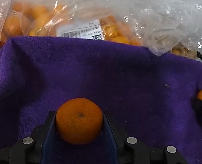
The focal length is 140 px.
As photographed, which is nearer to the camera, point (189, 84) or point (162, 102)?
point (162, 102)

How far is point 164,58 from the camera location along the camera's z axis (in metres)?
0.184

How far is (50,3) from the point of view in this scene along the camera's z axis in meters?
0.139

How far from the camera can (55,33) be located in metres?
0.146

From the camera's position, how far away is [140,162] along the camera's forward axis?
0.060 meters

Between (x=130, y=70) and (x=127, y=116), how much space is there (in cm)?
6.1

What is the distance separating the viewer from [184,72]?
0.207 meters

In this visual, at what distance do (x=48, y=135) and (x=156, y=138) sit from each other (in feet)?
0.415

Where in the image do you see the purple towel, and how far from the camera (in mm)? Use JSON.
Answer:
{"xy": [103, 77], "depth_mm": 166}

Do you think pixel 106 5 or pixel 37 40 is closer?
pixel 37 40

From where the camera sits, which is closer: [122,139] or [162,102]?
[122,139]

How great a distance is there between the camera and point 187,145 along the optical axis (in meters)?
0.152

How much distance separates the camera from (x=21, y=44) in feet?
0.404

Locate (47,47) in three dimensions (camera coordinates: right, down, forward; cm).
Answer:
(-5.7, -3.8, 13.5)

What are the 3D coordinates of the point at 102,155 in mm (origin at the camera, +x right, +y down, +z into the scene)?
(4, 72, 120)

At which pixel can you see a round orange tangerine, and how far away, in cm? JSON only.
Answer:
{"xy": [79, 120], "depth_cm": 10.0}

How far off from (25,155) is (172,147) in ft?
0.283

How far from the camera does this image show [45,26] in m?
0.138

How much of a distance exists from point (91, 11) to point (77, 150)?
159 mm
